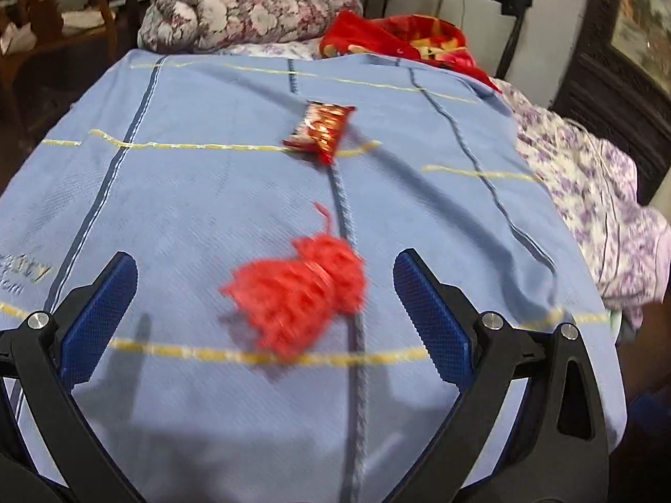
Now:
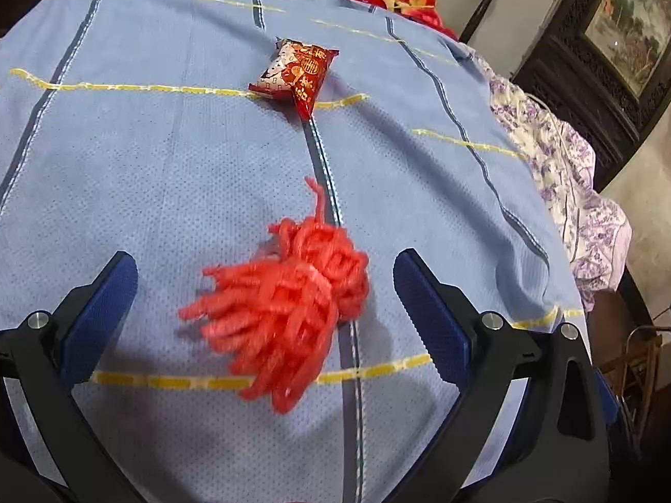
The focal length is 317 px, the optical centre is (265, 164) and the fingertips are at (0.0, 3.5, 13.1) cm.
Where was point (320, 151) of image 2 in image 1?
[339, 189]
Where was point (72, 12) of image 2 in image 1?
[135, 83]
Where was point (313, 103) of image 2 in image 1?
[335, 152]
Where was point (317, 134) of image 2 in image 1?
[338, 176]
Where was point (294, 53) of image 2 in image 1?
[317, 113]
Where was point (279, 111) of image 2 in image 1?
[307, 160]
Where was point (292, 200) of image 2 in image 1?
[316, 227]
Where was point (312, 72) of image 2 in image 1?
[332, 127]
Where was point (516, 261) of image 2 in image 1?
[516, 268]
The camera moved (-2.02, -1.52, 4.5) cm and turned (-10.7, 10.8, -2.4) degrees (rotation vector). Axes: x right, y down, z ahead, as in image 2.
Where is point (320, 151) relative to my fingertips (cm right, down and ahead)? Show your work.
Same point in image 1: (339, 189)
Lens distortion: small
Corrected for the turn = (339, 189) rotated by (10.7, -10.8, 2.4) degrees = (278, 131)
Shift in x = 278 - 320 = -42 px
Pixels from centre = 278 - 265 = 13 px
Depth = (focal length * move right - pixels from centre * move ahead) / shift = (317 * (-2.02) - 13 * 4.5) / (-42) = (-640.34 - 58.5) / (-42) = -698.84 / (-42) = 16.6 cm
Right of the camera = (x - centre x) * depth / focal length = (320 - 265) * 16.6 / 317 = 2.9 cm
Down from the camera = (y - centre y) * depth / focal length = (151 - 164) * 16.6 / 317 = -0.7 cm
From the fingertips = (right, down, depth) - fingertips = (2.9, -0.7, 16.6) - (0.0, 3.5, 13.1) = (2.9, -4.2, 3.5) cm
Between the fingers? no
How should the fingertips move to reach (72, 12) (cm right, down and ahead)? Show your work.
Same point in image 1: (135, 83)
Lens distortion: too large to triangulate
Depth ≈ 22.3 cm
Right of the camera ≈ -17.6 cm
Down from the camera ≈ -13.8 cm
From the fingertips = (right, down, depth) - fingertips = (-17.6, -13.8, 22.3) - (0.0, 3.5, 13.1) = (-17.6, -17.3, 9.2) cm
Between the fingers? no
